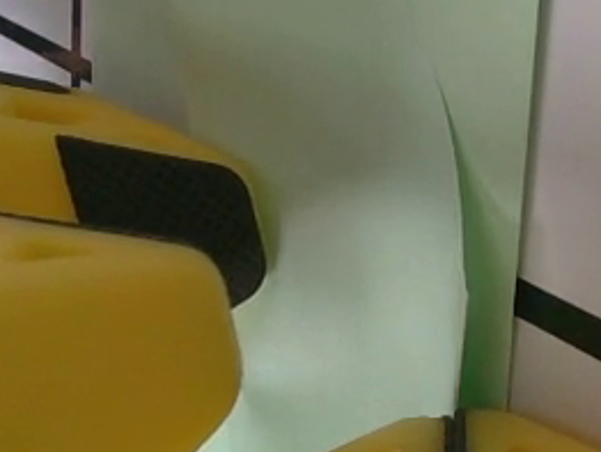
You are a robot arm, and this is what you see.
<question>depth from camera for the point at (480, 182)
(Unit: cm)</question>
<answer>9.0 cm.</answer>
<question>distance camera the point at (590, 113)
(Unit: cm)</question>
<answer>7.8 cm.</answer>
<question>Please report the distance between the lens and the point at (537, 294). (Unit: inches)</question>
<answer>3.4 in.</answer>
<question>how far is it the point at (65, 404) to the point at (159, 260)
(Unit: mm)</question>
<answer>13 mm.</answer>
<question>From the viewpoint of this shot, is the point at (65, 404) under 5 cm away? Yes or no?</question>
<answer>No.</answer>
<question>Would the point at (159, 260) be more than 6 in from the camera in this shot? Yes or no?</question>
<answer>No.</answer>
